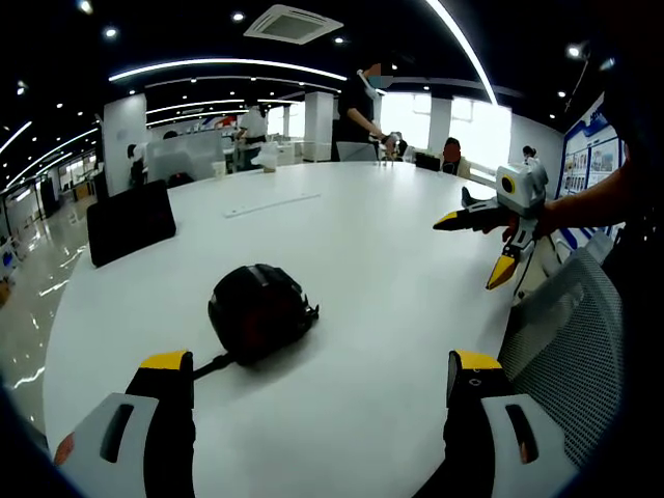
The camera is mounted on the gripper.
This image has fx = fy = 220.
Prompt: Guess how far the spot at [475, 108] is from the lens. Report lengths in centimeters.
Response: Looks like 327.7 centimeters.

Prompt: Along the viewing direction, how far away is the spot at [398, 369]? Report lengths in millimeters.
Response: I'd say 192 millimeters.

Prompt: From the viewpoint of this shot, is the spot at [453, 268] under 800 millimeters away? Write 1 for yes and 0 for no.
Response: 1

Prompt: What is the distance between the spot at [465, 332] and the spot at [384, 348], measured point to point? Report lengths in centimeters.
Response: roughly 11.4 centimeters

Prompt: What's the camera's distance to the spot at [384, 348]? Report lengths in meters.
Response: Looks like 0.217 meters.

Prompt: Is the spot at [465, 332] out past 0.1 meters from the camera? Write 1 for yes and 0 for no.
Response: 1

